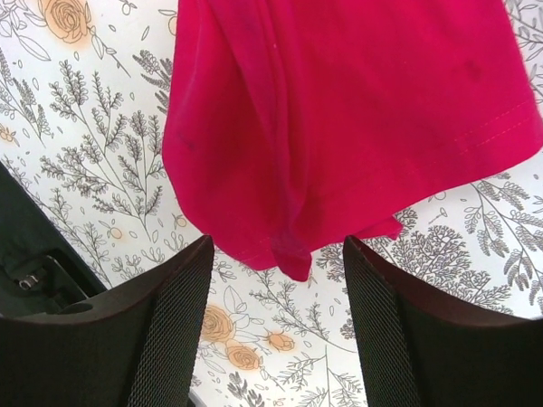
[request] you're the gripper. is the red cloth @ [338, 99] less than 5.7 inches from your fingertips? (yes/no)
[reply] yes
